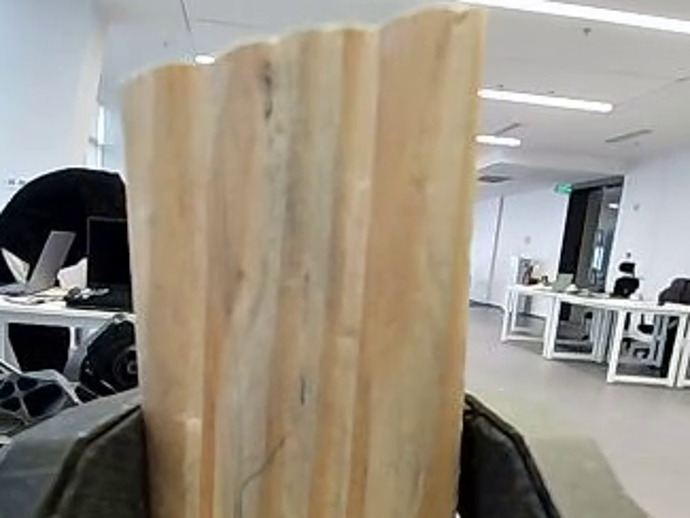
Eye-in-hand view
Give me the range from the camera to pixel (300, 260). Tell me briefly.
Depth: 80 millimetres.

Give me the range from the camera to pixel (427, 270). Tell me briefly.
Depth: 80 millimetres.

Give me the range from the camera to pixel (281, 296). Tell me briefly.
Depth: 80 millimetres.

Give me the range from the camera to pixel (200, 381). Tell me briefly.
Depth: 81 millimetres.

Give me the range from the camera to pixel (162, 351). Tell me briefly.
Depth: 83 millimetres.

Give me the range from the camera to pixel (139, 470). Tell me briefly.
Depth: 81 millimetres.

